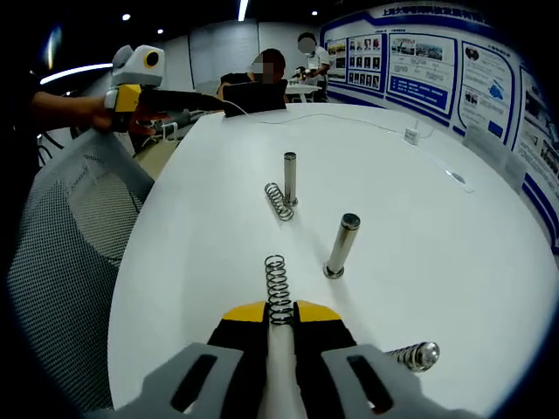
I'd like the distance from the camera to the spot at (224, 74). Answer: The depth is 3.217 m.
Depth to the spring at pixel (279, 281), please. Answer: Maybe 0.135 m.
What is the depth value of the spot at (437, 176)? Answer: Looks like 0.255 m.
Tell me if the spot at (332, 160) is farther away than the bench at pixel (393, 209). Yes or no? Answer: yes
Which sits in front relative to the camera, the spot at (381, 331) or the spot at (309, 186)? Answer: Looks like the spot at (381, 331).
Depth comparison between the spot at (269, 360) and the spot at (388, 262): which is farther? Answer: Farther: the spot at (388, 262)
